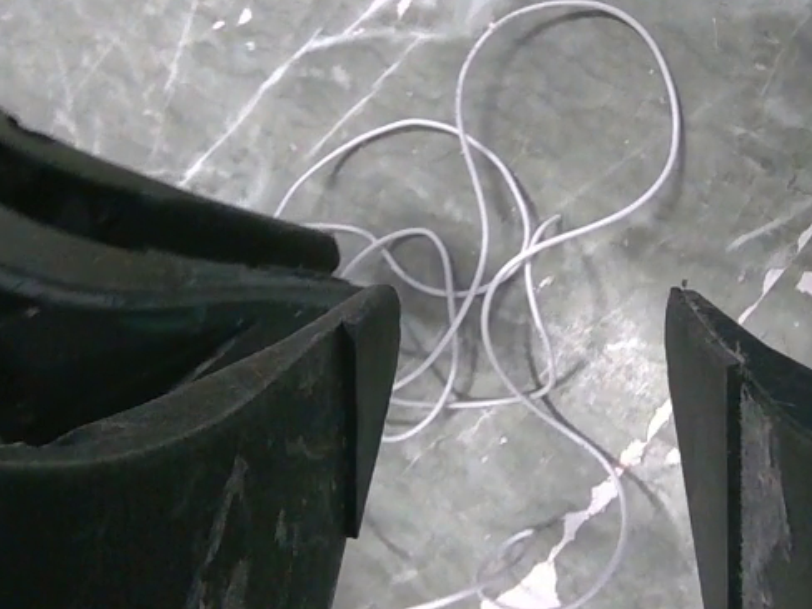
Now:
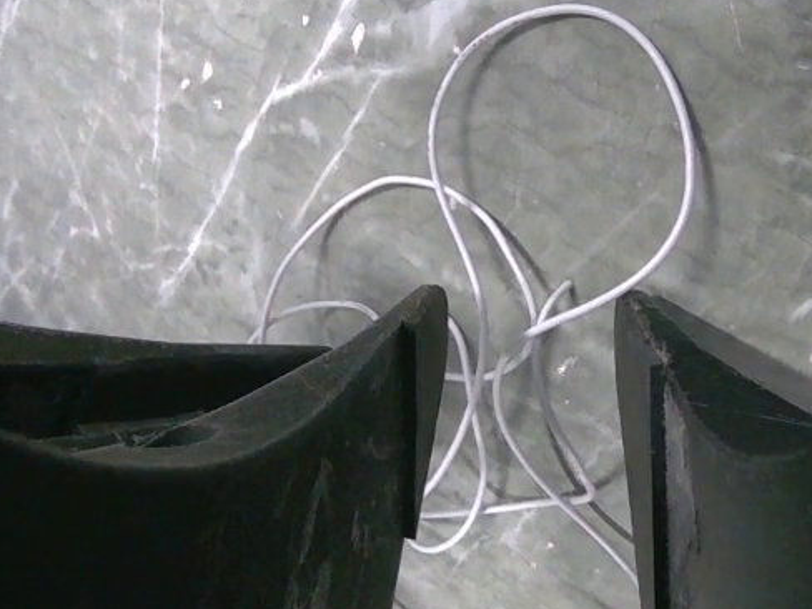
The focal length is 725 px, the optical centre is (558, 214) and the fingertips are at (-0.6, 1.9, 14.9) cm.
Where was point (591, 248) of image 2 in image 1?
[580, 189]
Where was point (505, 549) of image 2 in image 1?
[460, 447]
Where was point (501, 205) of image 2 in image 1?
[509, 151]
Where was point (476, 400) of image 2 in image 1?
[456, 315]
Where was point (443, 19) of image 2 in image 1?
[484, 0]
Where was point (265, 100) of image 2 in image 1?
[300, 47]
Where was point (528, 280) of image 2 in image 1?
[524, 212]
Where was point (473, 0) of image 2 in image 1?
out of view
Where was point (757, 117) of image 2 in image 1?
[722, 100]
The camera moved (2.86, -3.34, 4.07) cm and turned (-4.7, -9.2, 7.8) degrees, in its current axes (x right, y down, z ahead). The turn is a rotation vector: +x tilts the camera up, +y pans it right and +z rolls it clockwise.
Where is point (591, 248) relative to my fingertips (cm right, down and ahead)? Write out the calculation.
Match in image 1: (580, 189)
Lens distortion: small
With the camera's turn undone = (580, 189) rotated by (4.7, 9.2, -7.8) degrees = (690, 117)
Parallax in y = 117 - 248 = -131 px
Pixels from centre = 117 - 214 = -97 px
Depth = (focal length × move down - pixels from centre × move ahead) / parallax = (725 × (-3.34) - (-97) × 4.07) / (-131) = (-2421.5 - (-394.79)) / (-131) = -2026.71 / (-131) = 15.5 cm
Right of the camera = (x - centre x) × depth / focal length = (591 - 558) × 15.5 / 725 = 0.7 cm
Down from the camera = (y - centre y) × depth / focal length = (248 - 214) × 15.5 / 725 = 0.7 cm
Offset = (right, down, depth) - fingertips = (0.7, 0.7, 15.5) - (-0.6, 1.9, 14.9) = (1.3, -1.2, 0.6) cm
Between the fingers? maybe
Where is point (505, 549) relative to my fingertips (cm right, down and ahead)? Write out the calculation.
Match in image 1: (460, 447)
Lens distortion: small
With the camera's turn undone = (460, 447) rotated by (4.7, 9.2, -7.8) degrees = (605, 385)
Parallax in y = 385 - 549 = -164 px
Pixels from centre = 385 - 214 = 171 px
Depth = (focal length × move down - pixels from centre × move ahead) / parallax = (725 × (-3.34) - 171 × 4.07) / (-164) = (-2421.5 - 695.97) / (-164) = -3117.47 / (-164) = 19.0 cm
Right of the camera = (x - centre x) × depth / focal length = (505 - 558) × 19.0 / 725 = -1.4 cm
Down from the camera = (y - centre y) × depth / focal length = (549 - 214) × 19.0 / 725 = 8.8 cm
Offset = (right, down, depth) - fingertips = (-1.4, 8.8, 19.0) - (-0.6, 1.9, 14.9) = (-0.8, 6.9, 4.1) cm
Between the fingers? no
